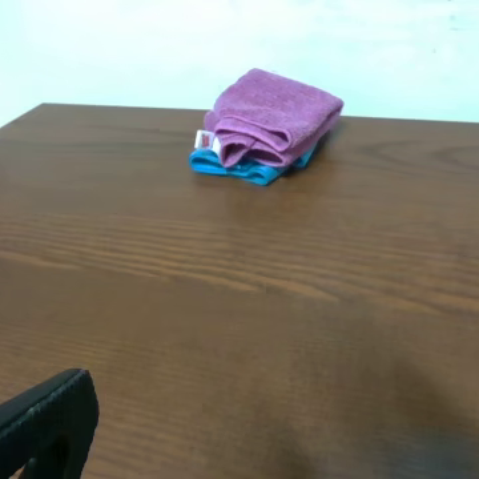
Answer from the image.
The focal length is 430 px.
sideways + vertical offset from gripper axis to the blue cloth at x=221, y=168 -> Left 7.6 centimeters, then down 6.6 centimeters.
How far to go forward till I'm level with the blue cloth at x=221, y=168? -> About 39.1 centimeters.
